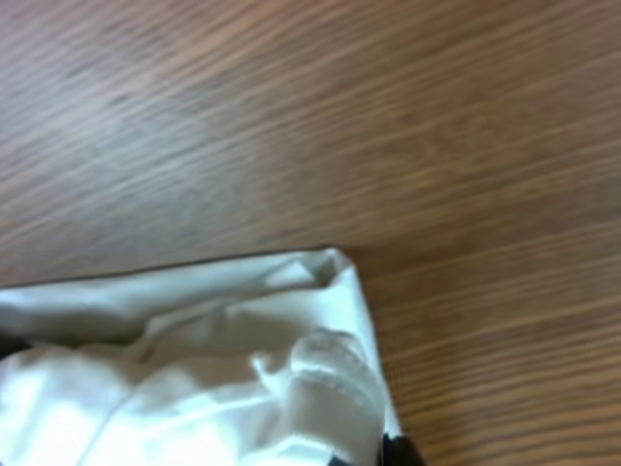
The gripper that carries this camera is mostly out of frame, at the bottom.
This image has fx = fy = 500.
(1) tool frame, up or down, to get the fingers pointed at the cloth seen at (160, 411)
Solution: down
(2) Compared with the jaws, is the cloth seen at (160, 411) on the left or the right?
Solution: left
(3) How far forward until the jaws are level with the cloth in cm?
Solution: 6.1 centimetres
